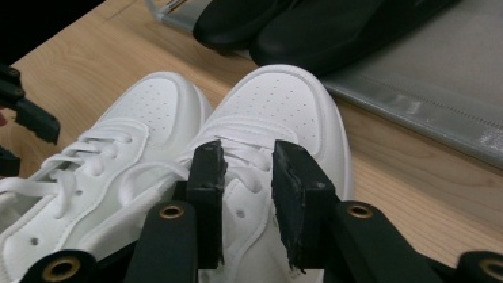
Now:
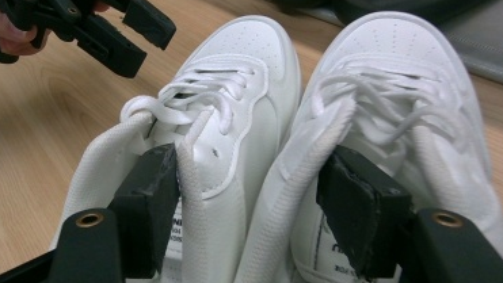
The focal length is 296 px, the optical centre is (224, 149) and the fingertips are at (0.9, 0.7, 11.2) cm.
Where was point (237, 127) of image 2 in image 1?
[79, 207]
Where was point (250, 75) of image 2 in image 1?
[125, 143]
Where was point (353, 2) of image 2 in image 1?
[264, 48]
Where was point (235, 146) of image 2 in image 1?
[67, 228]
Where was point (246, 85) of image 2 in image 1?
[116, 156]
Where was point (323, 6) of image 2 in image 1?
[248, 48]
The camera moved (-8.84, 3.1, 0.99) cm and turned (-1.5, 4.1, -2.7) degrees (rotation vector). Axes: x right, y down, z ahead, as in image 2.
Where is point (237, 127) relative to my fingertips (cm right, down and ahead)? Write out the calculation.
In image 1: (79, 207)
Lens distortion: small
Corrected for the turn = (79, 207) rotated by (1.5, -4.1, 2.7) degrees = (50, 193)
Shift in x = 50 − 237 = -187 px
Pixels from centre = 50 − 224 = -174 px
Depth = (focal length × move right − pixels from centre × move ahead) / shift = (296 × (-8.84) − (-174) × 0.99) / (-187) = (-2616.64 − (-172.26)) / (-187) = -2444.38 / (-187) = 13.1 cm
Right of the camera = (x − centre x) × depth / focal length = (237 − 224) × 13.1 / 296 = 0.6 cm
Down from the camera = (y − centre y) × depth / focal length = (127 − 149) × 13.1 / 296 = -1.0 cm
From the fingertips = (right, down, depth) − fingertips = (0.6, -1.0, 13.1) − (0.9, 0.7, 11.2) = (-0.3, -1.7, 1.9) cm
Between the fingers? no
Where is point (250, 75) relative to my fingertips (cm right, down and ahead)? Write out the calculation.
In image 1: (125, 143)
Lens distortion: small
Corrected for the turn = (125, 143) rotated by (1.5, -4.1, 2.7) degrees = (101, 130)
Shift in x = 101 − 250 = -149 px
Pixels from centre = 101 − 224 = -123 px
Depth = (focal length × move right − pixels from centre × move ahead) / shift = (296 × (-8.84) − (-123) × 0.99) / (-149) = (-2616.64 − (-121.77)) / (-149) = -2494.87 / (-149) = 16.7 cm
Right of the camera = (x − centre x) × depth / focal length = (250 − 224) × 16.7 / 296 = 1.5 cm
Down from the camera = (y − centre y) × depth / focal length = (75 − 149) × 16.7 / 296 = -4.2 cm
From the fingertips = (right, down, depth) − fingertips = (1.5, -4.2, 16.7) − (0.9, 0.7, 11.2) = (0.6, -4.9, 5.5) cm
Between the fingers? no
